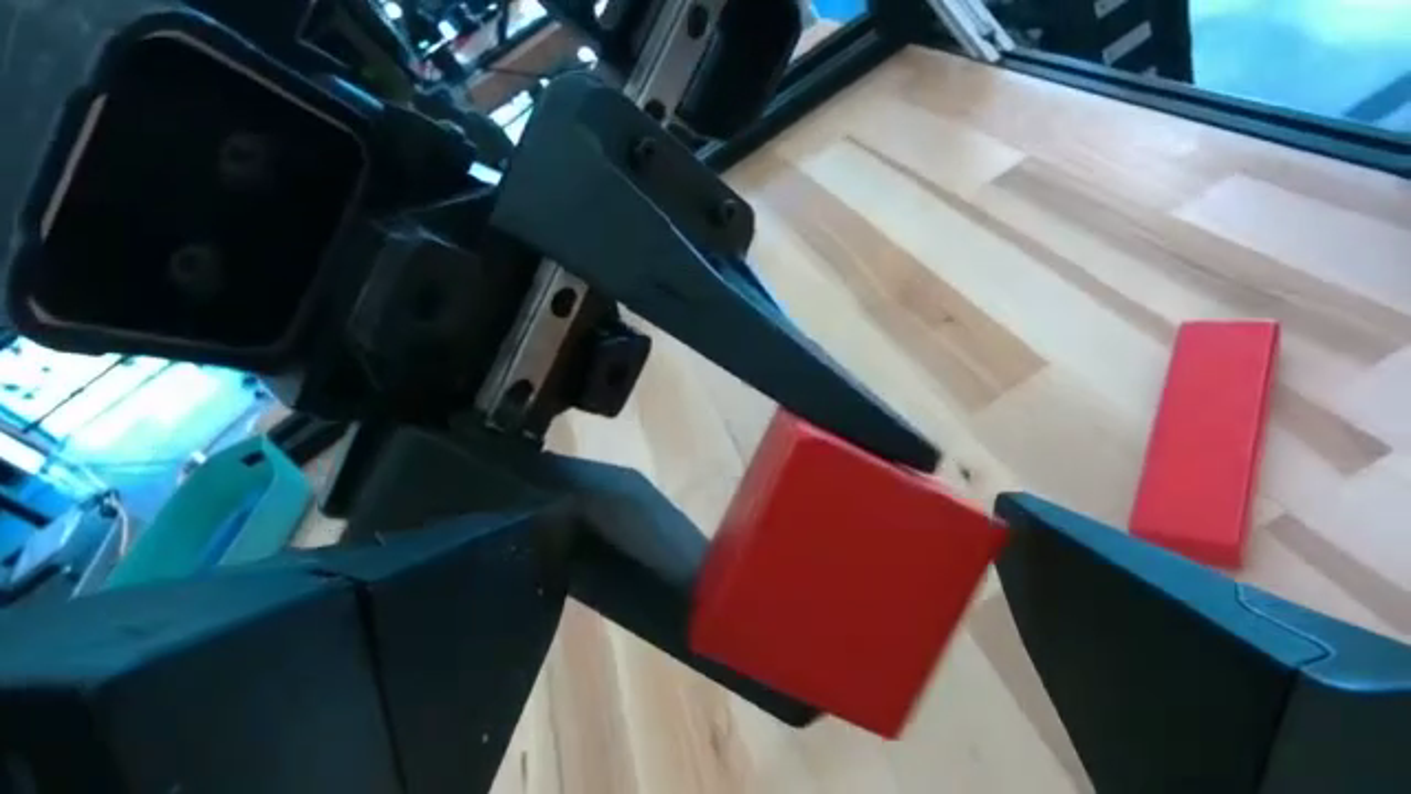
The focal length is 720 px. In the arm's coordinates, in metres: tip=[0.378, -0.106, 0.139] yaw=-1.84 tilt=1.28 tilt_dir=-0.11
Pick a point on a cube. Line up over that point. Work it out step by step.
Cube: pixel (849, 576)
Spot straight below the gripper: (778, 528)
Error right in the image: about 0.011 m
Error up in the image: about -0.019 m
Image right, in the arm's axes = (cos(yaw), sin(yaw)) = (cos(-1.84), sin(-1.84)) = (-0.266, -0.964)
Image up, in the arm's axes = (-sin(yaw), cos(yaw)) = (0.964, -0.266)
Move = error right * image right + error up * image up = 0.011 * (-0.266, -0.964) + (-0.019) * (0.964, -0.266) = (-0.021, -0.006) m
New position = tip + move = (0.378, -0.106) + (-0.021, -0.006) = (0.357, -0.112) m
Distance to move = sqrt((-0.021)^2 + (-0.006)^2) = 0.022 m
Lined up before the move (within 0.02 m)? 0.022 >= 0.02, so no
